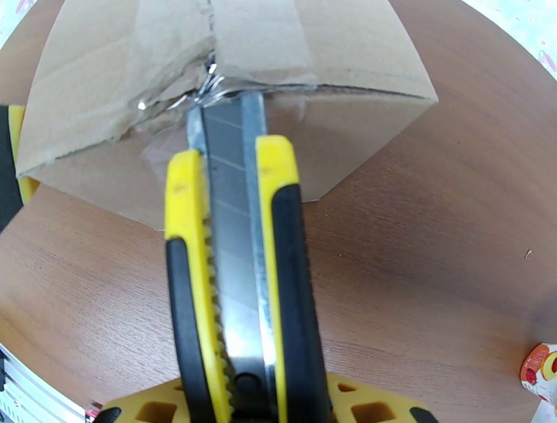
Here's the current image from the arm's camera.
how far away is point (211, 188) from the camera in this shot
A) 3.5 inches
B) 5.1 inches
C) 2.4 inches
C) 2.4 inches
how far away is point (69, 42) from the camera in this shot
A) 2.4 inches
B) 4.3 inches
A) 2.4 inches
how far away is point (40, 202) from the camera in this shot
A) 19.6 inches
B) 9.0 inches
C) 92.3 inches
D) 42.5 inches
B) 9.0 inches
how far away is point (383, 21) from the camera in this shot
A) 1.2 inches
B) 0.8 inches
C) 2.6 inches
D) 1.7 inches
C) 2.6 inches
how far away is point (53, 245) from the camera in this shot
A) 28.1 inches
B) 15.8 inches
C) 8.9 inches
C) 8.9 inches
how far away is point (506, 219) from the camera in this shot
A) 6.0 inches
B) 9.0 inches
B) 9.0 inches
